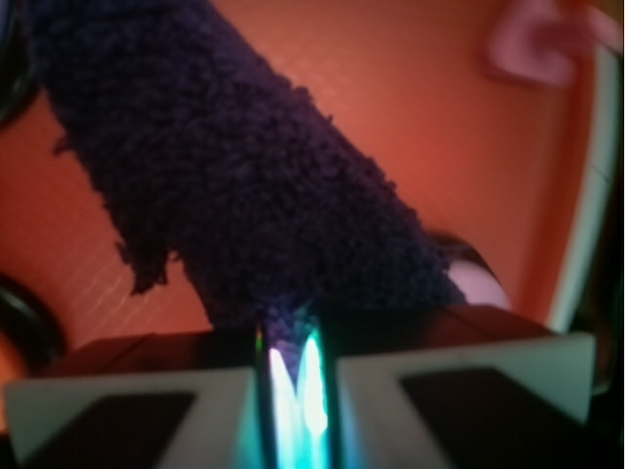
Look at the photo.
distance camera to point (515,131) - 16cm.
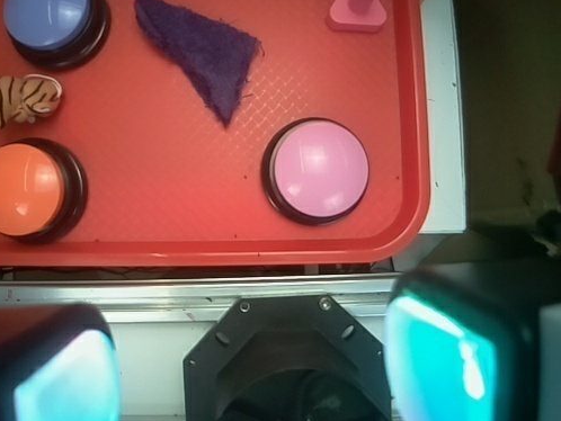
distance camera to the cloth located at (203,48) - 29cm.
